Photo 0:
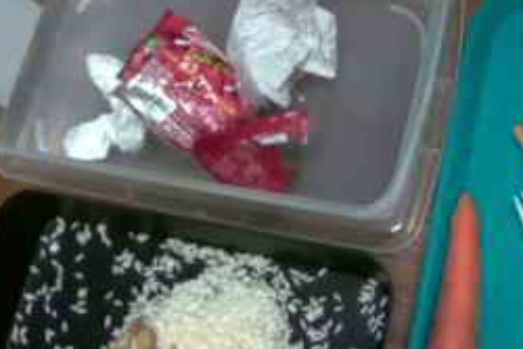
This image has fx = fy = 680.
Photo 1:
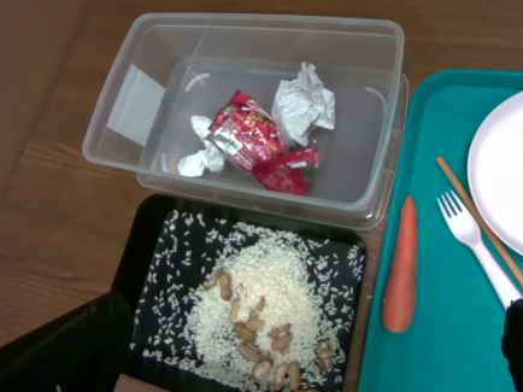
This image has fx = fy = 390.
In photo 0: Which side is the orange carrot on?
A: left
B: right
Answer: B
